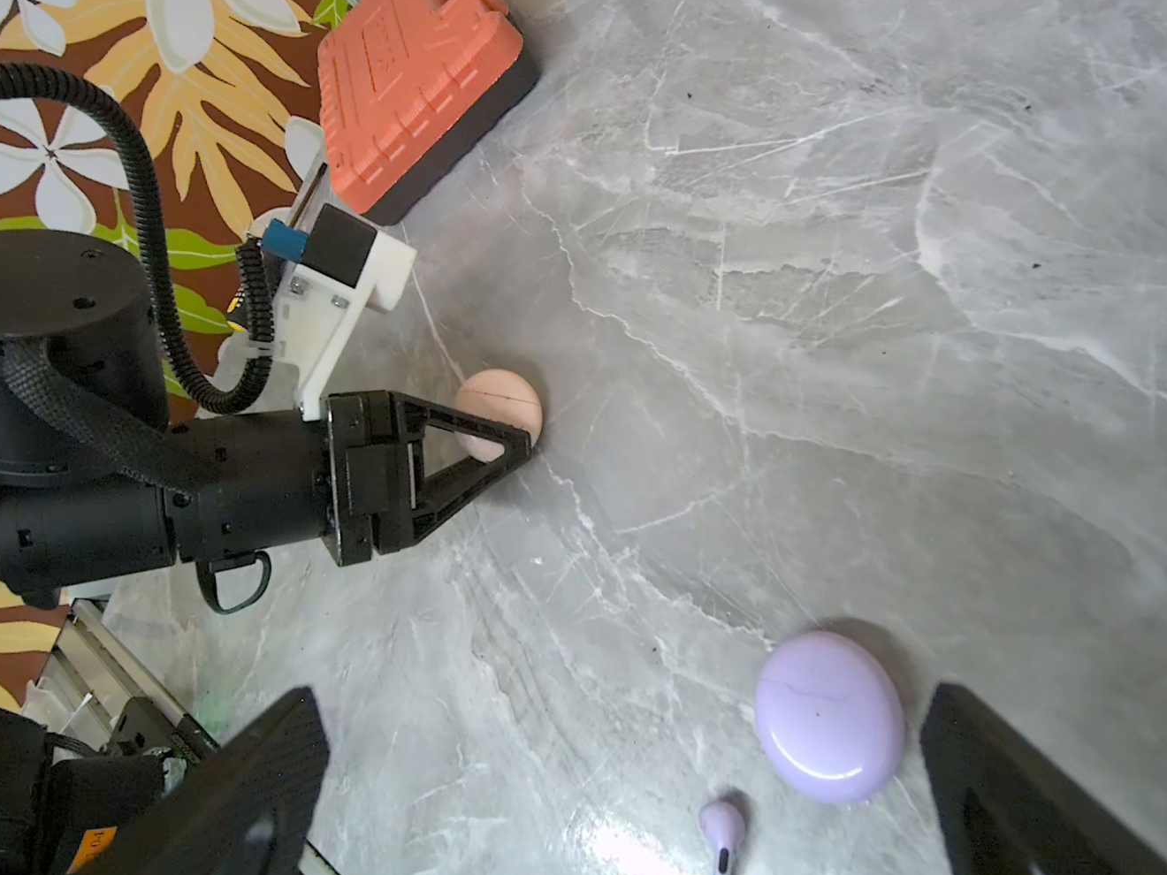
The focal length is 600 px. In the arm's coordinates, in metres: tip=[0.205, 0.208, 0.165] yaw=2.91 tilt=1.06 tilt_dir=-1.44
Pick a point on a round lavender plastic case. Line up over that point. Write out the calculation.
Round lavender plastic case: at (830, 717)
Where the gripper would land: (838, 726)
Gap right in the image ≈ -0.003 m
Gap up in the image ≈ 0.002 m
Image right, in the arm's axes = (cos(yaw), sin(yaw)) = (cos(2.91), sin(2.91)) = (-0.973, 0.230)
Image up, in the arm's axes = (-sin(yaw), cos(yaw)) = (-0.230, -0.973)
Move = gap right * image right + gap up * image up = -0.003 * (-0.973, 0.230) + 0.002 * (-0.230, -0.973) = (0.002, -0.003) m
New position = tip + move = (0.205, 0.208) + (0.002, -0.003) = (0.207, 0.205) m
Length of the move = sqrt(0.002^2 + (-0.003)^2) = 0.004 m
Lined up to begin with (within 0.02 m)? 0.004 < 0.02, so yes
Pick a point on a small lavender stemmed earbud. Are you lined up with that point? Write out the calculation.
Small lavender stemmed earbud: at (722, 848)
Where the gripper would land: (838, 726)
Gap right in the image ≈ -0.048 m
Gap up in the image ≈ -0.036 m
Image right, in the arm's axes = (cos(yaw), sin(yaw)) = (cos(2.91), sin(2.91)) = (-0.973, 0.230)
Image up, in the arm's axes = (-sin(yaw), cos(yaw)) = (-0.230, -0.973)
Move = gap right * image right + gap up * image up = -0.048 * (-0.973, 0.230) + (-0.036) * (-0.230, -0.973) = (0.055, 0.024) m
New position = tip + move = (0.205, 0.208) + (0.055, 0.024) = (0.260, 0.232) m
Length of the move = sqrt(0.055^2 + 0.024^2) = 0.060 m
Lined up (within 0.02 m)? 0.060 >= 0.02, so no
